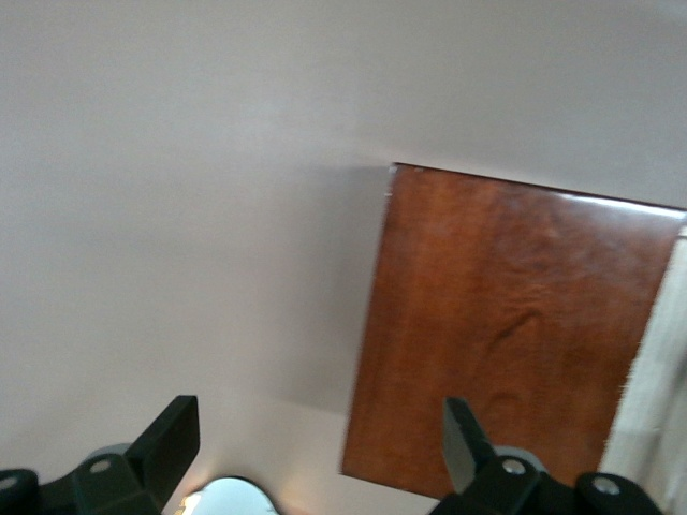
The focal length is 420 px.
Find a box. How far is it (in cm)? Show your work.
Position in the image: (505, 332)
Endpoints: (368, 318), (627, 372)
Size in the image = √((627 - 368)² + (372 - 318)²) = 265 px
Physical size ≈ 25.1 cm
Depth = focal length × physical size / size in the image = 420 × 25.1 / 265 = 39.8 cm
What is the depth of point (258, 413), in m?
0.716
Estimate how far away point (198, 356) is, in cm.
71.5
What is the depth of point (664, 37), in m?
0.510
